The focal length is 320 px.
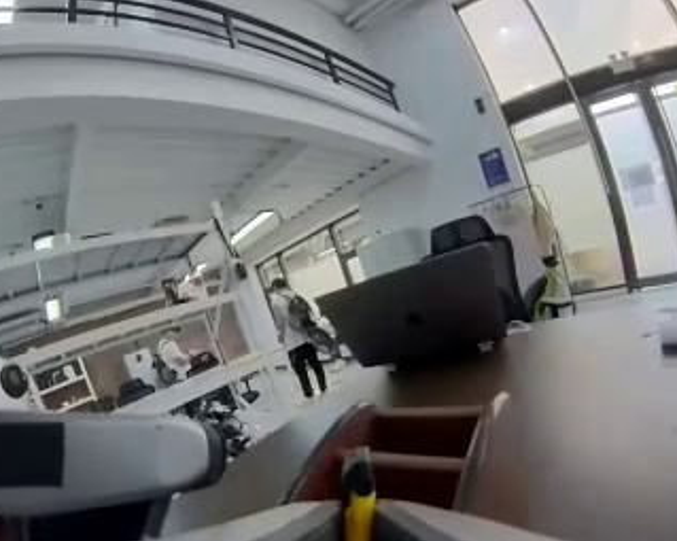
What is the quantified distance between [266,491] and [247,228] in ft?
13.621

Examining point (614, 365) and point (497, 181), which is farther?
point (497, 181)

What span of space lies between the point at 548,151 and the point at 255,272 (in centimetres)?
552.7

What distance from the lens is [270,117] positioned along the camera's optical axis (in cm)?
225.8

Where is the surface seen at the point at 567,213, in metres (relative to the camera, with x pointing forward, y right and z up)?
(3.436, 2.763, 0.810)

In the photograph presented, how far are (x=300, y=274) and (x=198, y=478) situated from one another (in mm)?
6056

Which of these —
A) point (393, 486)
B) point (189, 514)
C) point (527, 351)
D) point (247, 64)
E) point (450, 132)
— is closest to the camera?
point (393, 486)

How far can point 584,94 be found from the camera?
3101 millimetres

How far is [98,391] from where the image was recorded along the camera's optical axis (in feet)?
14.956

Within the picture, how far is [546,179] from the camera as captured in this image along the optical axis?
3547 mm

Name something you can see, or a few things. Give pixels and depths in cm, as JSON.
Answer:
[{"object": "laptop", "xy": [423, 304], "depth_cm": 51.4}]

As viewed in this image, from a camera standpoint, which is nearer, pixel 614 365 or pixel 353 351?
pixel 614 365

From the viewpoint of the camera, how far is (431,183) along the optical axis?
163.84 inches

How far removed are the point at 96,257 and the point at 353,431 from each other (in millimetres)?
1831

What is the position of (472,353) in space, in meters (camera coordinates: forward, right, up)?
(0.576, 0.261, -0.156)

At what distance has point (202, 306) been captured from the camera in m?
1.638

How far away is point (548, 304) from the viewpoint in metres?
1.286

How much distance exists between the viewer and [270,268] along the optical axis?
255.82 inches
